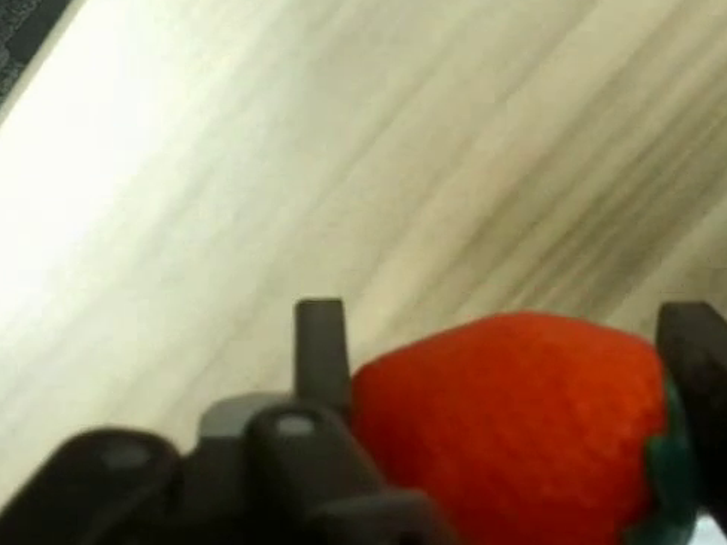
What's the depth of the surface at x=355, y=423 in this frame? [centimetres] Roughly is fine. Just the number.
15
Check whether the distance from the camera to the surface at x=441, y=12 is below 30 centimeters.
Yes.
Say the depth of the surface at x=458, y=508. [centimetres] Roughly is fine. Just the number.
14
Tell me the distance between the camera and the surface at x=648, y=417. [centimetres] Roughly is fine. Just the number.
14
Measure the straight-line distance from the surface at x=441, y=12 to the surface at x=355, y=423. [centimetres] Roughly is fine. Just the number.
9
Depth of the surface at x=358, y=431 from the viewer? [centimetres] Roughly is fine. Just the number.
15
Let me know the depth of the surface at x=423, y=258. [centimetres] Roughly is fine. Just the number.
22
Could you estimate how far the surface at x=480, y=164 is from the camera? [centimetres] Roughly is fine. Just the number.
22
